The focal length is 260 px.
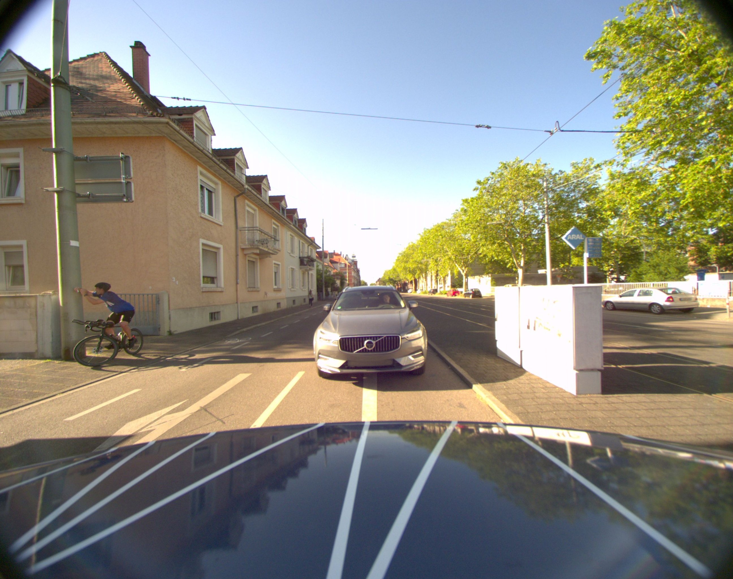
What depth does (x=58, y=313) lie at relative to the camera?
18.9 ft

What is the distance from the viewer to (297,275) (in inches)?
1011

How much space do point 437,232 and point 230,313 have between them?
42556mm

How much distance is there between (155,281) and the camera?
9253 mm

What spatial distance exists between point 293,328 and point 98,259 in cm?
738

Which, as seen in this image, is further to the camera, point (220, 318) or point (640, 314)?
point (640, 314)

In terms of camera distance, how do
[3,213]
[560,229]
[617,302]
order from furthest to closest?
[560,229] → [617,302] → [3,213]

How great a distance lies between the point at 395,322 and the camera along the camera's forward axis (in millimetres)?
4625

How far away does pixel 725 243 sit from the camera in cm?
4009

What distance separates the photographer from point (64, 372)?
550 cm

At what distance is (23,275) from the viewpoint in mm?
9223

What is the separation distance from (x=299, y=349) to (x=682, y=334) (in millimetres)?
11347

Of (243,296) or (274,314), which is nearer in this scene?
(243,296)

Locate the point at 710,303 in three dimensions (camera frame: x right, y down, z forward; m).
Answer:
(19.57, 0.61, 14.69)

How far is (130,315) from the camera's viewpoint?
6434mm

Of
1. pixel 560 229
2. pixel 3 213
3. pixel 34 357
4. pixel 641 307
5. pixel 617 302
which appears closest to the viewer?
pixel 34 357

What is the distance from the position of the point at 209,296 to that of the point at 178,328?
233cm

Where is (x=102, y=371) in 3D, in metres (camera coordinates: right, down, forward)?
(-5.84, 1.74, 5.67)

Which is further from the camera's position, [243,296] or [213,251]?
[243,296]

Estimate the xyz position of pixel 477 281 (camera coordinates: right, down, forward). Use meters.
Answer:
(21.04, -2.16, 49.36)

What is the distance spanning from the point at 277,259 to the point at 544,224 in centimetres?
3000

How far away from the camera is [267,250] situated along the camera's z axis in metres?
15.7

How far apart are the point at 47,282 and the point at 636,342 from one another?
1870 cm
